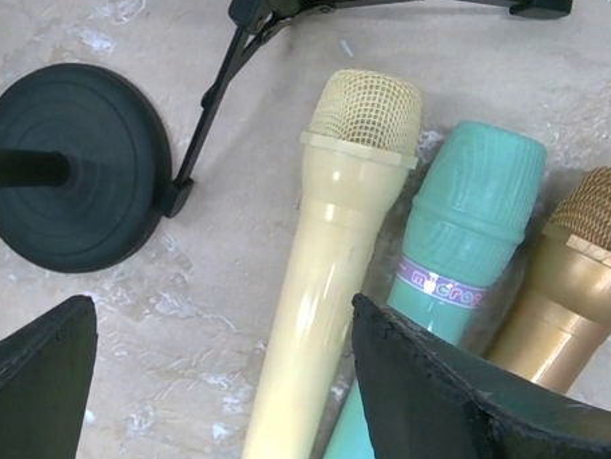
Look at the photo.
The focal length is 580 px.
Operator: How much distance separates the camera from point <354, 444>?
1. 14.4 cm
2. 25.9 cm
3. 46.6 cm
Robot: 2.
Operator: What's the distance to point <518, 182> from the camera position?
1. 5.7 cm
2. 2.8 cm
3. 11.5 cm
4. 23.2 cm
Robot: 4.
Operator: Under 30 cm from the camera, the cream microphone near <330, 270>?
1. No
2. Yes
Robot: 2.
Operator: Depth estimate for point <264, 416>, please.
1. 5.1 cm
2. 26.2 cm
3. 15.2 cm
4. 8.8 cm
Robot: 2.
